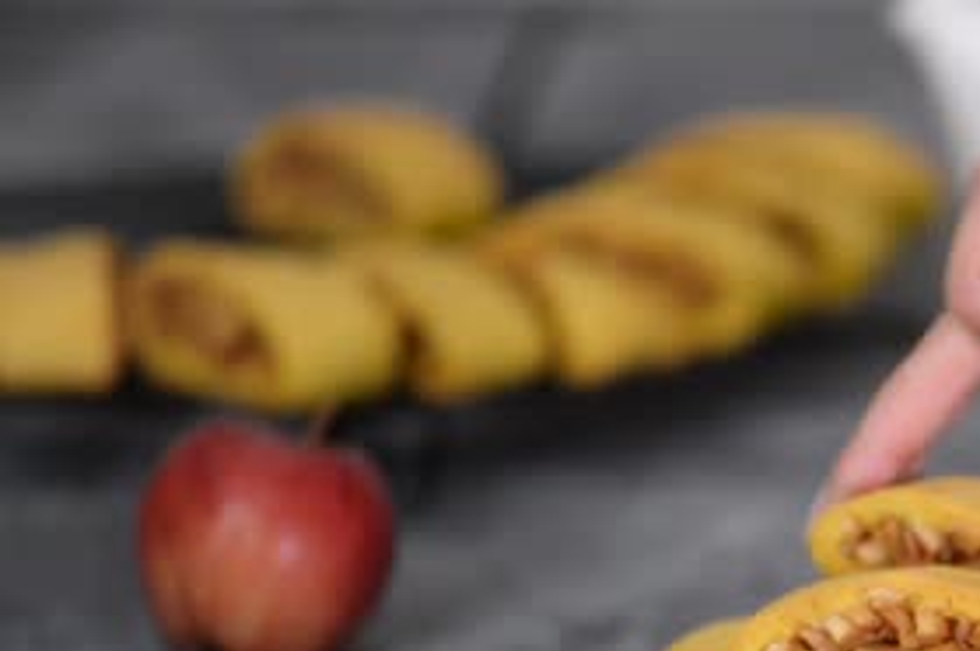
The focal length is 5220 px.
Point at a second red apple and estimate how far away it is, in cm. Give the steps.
Position in the image: (264, 544)
Opposite edges: (141, 519), (386, 572)
Apparent size = √((386 - 141)² + (572 - 519)²) = 251 px
True size ≈ 6.2 cm
Distance from the camera = focal length × true size / apparent size = 5220 × 6.2 / 251 = 128.9 cm
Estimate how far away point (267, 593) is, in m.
1.276
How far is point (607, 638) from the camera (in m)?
1.327
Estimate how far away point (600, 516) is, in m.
1.451
